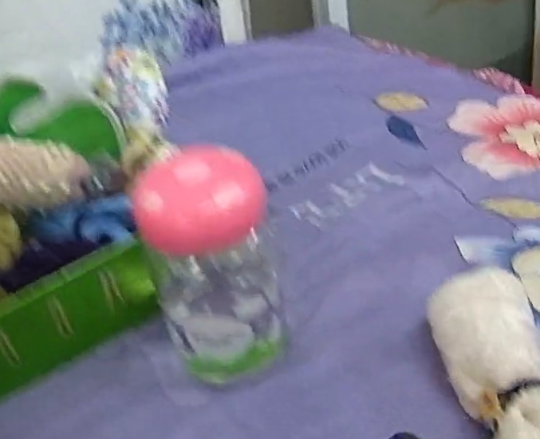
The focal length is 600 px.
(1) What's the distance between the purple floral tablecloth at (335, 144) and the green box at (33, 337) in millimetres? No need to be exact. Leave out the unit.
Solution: 320
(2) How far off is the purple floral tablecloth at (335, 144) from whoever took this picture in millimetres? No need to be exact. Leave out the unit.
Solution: 537
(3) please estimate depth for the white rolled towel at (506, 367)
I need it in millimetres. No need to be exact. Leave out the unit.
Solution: 270
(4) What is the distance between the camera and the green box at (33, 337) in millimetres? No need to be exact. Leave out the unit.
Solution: 326
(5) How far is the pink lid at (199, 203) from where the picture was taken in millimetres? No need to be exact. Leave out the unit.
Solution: 270
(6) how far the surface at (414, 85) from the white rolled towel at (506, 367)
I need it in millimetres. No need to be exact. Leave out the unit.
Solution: 416
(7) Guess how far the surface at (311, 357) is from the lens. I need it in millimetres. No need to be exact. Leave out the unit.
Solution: 341
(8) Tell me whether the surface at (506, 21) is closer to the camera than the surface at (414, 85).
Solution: no
